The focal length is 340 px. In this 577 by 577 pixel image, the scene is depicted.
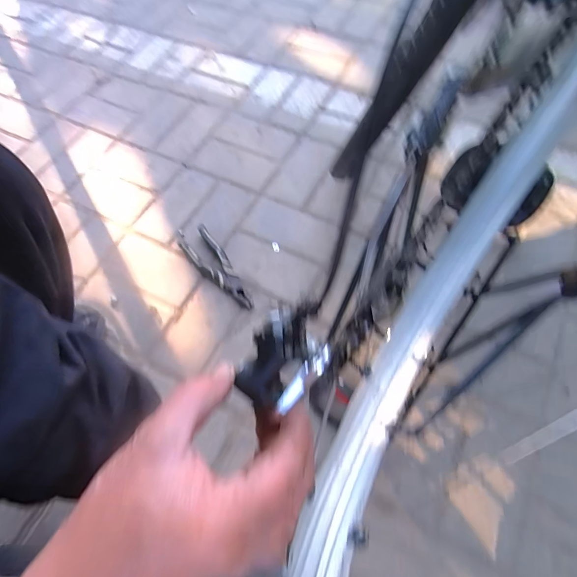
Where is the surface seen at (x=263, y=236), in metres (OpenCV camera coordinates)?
(-0.049, -0.103, 0.662)

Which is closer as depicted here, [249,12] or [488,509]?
[488,509]

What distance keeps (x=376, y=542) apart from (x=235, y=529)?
1.350ft

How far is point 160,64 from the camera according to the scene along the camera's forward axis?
3.060ft

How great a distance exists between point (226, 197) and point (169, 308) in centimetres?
25.8

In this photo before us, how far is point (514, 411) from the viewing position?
50.2cm

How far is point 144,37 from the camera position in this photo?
3.212 ft

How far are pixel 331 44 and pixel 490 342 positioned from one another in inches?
33.67

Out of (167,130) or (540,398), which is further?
(167,130)

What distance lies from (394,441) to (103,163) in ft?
2.684

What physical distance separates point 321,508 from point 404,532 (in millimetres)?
204

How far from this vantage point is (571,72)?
1.314 feet

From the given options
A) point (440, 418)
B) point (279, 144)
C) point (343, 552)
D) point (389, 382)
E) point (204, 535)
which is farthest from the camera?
point (279, 144)

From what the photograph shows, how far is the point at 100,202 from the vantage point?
722 mm

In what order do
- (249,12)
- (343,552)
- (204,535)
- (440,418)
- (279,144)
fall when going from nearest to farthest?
(204,535) → (343,552) → (440,418) → (279,144) → (249,12)

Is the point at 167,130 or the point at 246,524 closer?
the point at 246,524

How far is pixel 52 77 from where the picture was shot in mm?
940

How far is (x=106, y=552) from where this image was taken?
0.140 m

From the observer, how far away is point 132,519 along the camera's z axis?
0.141m

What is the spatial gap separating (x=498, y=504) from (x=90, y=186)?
938 millimetres

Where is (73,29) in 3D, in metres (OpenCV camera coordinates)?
(-0.641, -0.772, 1.004)

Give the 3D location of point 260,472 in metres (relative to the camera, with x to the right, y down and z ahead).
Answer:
(-0.013, 0.085, 0.156)

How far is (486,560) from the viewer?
433 millimetres
